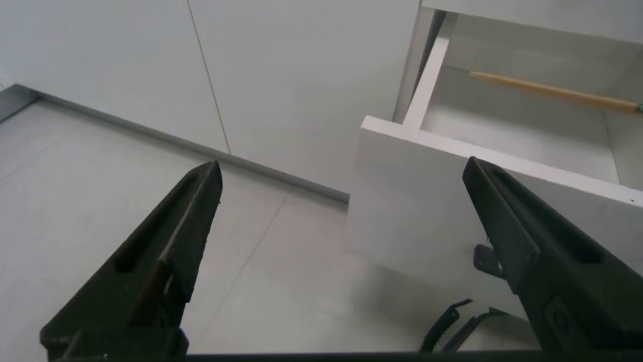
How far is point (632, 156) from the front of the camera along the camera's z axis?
0.447 metres

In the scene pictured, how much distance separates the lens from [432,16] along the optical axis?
17.28 inches

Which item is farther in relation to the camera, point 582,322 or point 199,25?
point 199,25

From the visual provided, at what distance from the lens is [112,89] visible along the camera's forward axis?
837 mm

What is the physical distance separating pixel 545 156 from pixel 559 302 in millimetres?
509

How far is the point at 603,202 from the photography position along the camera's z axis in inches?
9.34

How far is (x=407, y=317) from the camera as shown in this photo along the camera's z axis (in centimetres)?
68.5

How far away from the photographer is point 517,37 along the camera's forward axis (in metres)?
0.561

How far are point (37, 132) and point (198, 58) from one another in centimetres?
73.0

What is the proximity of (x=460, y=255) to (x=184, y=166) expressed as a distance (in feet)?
2.627

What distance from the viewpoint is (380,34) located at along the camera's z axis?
48.0 cm

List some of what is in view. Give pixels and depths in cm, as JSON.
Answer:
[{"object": "floor tiles", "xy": [131, 191], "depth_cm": 88.5}]

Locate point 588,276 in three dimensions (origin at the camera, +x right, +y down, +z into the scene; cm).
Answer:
(6.1, 2.2, 7.3)

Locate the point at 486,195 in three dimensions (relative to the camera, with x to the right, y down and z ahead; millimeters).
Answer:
(58, 6, 114)

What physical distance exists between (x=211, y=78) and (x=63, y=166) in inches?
23.17

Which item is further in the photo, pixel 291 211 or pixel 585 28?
pixel 291 211

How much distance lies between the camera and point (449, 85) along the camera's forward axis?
606 mm
